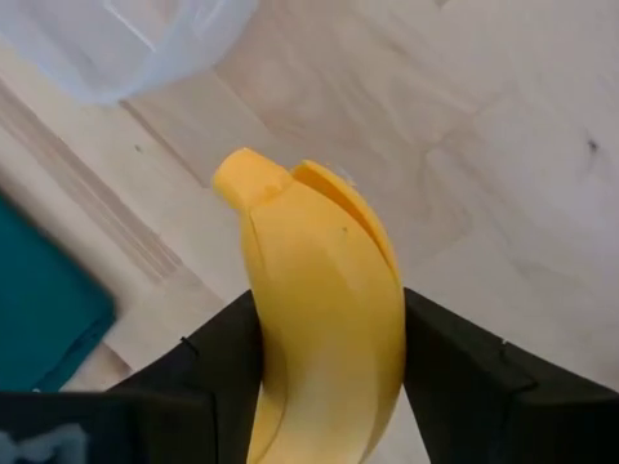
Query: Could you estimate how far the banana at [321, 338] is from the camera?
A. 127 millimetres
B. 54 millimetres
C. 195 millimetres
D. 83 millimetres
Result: D.
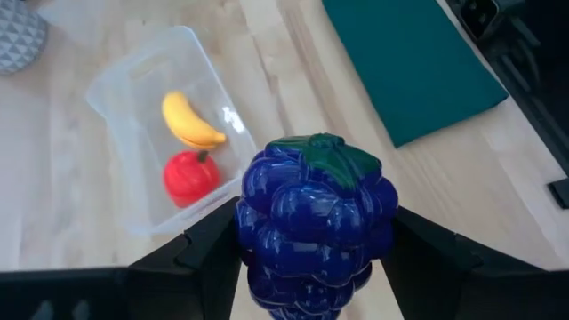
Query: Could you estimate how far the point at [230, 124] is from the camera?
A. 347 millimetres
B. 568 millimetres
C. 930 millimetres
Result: A.
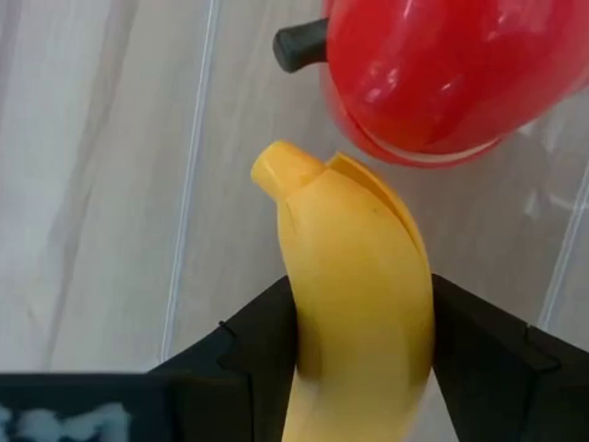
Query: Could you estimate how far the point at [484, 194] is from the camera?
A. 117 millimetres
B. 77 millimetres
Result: A.
